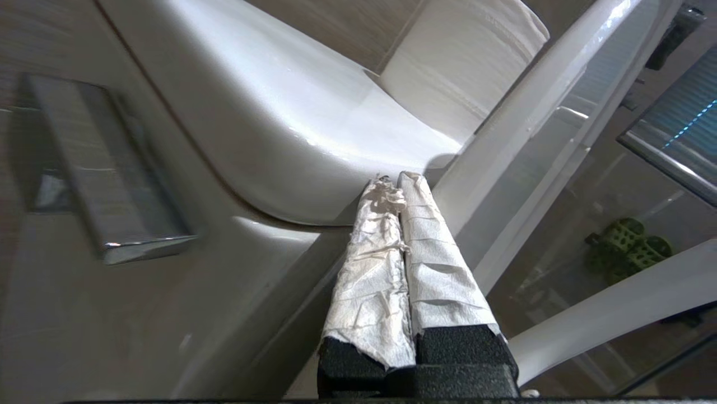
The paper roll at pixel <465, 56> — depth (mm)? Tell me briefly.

The paper roll at pixel <465, 56> is at a depth of 263 mm.

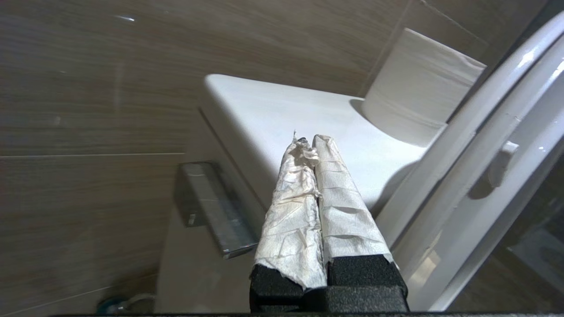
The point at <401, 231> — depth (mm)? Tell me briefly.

The point at <401, 231> is at a depth of 182 mm.

